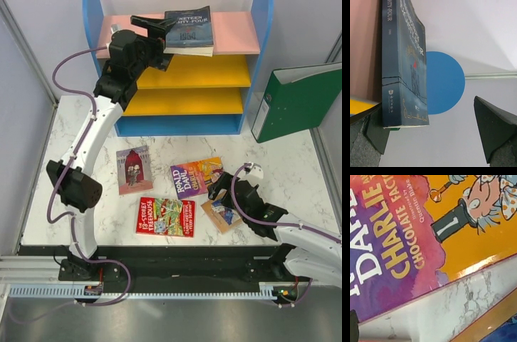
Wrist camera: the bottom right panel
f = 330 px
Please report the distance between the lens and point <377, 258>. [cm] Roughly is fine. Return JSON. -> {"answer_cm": 26}
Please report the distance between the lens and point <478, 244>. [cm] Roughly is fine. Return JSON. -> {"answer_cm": 21}
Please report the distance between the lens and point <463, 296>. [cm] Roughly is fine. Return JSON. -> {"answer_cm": 23}
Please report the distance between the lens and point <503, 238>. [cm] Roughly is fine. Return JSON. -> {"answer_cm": 20}
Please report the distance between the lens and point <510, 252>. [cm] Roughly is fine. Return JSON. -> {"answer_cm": 20}
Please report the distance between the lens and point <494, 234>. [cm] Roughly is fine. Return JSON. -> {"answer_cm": 21}
